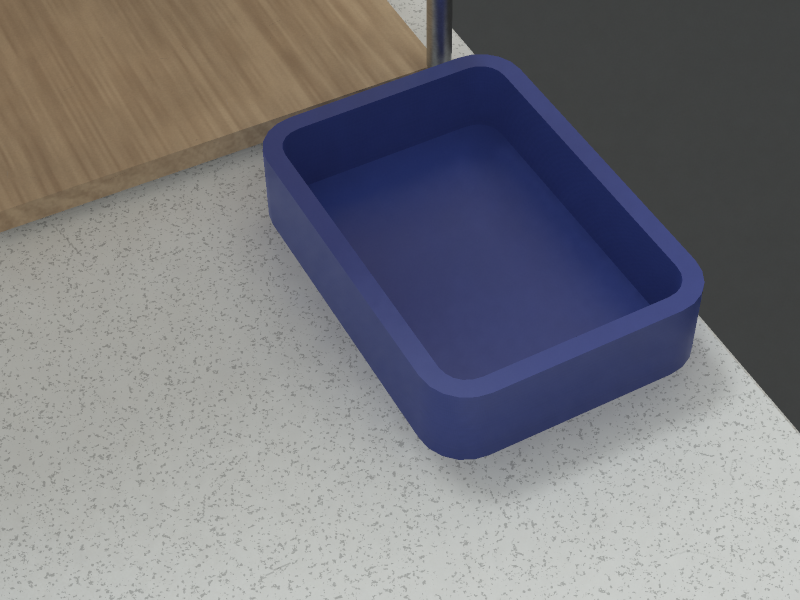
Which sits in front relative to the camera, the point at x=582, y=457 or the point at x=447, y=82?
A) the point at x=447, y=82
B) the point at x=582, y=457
B)
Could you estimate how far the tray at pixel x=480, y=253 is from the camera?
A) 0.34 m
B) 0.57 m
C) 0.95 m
B)
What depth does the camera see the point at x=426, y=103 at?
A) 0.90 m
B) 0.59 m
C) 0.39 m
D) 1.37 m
B)
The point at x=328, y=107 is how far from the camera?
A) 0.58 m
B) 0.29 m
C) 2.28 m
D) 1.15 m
A)
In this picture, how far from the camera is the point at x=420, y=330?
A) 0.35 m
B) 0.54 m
B)
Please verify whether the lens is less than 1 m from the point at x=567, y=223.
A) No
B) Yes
B)
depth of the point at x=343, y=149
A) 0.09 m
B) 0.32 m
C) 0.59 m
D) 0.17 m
C)
